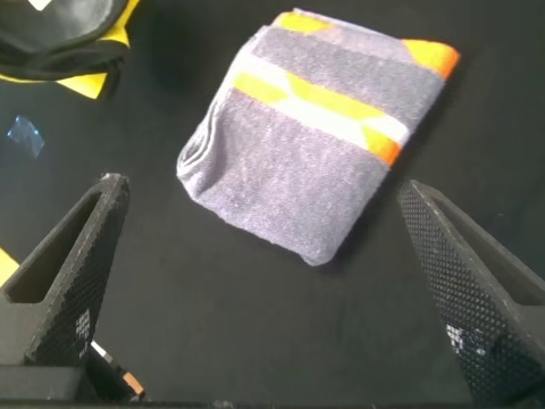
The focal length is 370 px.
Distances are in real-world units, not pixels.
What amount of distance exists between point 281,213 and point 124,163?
0.212 m

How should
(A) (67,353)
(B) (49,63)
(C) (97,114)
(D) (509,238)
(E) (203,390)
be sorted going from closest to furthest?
1. (A) (67,353)
2. (B) (49,63)
3. (D) (509,238)
4. (E) (203,390)
5. (C) (97,114)

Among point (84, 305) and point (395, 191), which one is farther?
point (395, 191)

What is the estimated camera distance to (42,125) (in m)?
0.444

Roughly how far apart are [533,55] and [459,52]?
0.053 meters

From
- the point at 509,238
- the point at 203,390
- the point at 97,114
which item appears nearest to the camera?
the point at 509,238

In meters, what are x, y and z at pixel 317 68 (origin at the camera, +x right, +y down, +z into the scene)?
(0.037, -0.115, 0.319)

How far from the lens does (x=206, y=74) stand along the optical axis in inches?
15.39

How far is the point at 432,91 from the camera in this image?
307mm

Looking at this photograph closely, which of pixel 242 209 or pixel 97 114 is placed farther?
pixel 97 114

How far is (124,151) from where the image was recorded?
1.351ft

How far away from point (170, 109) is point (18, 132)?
227mm

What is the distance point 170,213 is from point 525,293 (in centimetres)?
34.8

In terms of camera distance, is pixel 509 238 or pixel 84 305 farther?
pixel 509 238

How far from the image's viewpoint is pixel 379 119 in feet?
0.997

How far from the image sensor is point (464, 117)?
0.326 metres

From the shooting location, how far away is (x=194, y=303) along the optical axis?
0.380m

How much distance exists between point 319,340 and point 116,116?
33.0 cm

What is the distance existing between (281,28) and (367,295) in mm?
252

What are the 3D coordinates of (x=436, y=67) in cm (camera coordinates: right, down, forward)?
(13.0, -10.9, 30.6)

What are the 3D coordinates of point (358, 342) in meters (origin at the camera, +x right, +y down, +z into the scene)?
(0.077, 0.125, 0.341)

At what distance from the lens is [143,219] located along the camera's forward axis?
0.400 meters

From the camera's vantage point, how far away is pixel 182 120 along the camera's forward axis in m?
0.396
